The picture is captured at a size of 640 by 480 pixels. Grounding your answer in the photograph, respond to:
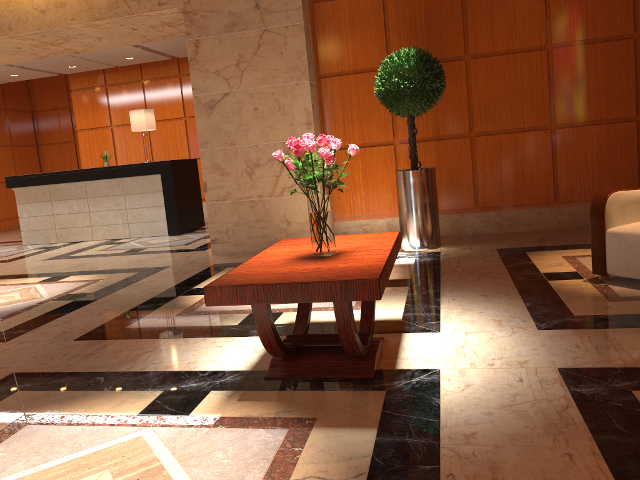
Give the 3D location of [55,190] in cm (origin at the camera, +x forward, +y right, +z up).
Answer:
(885, -423, 44)

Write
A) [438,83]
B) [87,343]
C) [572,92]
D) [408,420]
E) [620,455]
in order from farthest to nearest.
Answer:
[572,92] > [438,83] > [87,343] > [408,420] > [620,455]

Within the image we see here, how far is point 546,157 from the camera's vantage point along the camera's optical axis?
5716 millimetres

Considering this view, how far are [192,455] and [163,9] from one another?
17.3 feet

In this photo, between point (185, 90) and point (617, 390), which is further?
point (185, 90)

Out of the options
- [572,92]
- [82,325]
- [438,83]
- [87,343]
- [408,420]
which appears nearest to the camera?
[408,420]

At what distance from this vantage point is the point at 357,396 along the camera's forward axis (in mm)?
2331

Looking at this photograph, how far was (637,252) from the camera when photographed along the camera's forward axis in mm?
3441

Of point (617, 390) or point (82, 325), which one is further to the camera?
point (82, 325)

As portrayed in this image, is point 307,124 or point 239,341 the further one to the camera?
point 307,124

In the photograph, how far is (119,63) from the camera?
9736 millimetres

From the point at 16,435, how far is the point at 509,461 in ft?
6.32

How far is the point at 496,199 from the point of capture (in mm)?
5874

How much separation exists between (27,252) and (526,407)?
26.2 feet

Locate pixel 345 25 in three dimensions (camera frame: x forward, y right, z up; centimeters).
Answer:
(596, 28, 207)

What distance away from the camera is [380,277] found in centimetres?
215

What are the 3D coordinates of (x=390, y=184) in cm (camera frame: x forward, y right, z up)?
(609, 78, 36)

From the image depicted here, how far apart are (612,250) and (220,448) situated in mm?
2830

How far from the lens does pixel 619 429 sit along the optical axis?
1888 mm

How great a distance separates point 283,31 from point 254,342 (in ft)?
12.3

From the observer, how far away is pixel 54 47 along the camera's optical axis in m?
7.22

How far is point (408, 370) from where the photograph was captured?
8.35 ft

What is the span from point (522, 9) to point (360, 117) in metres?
1.94
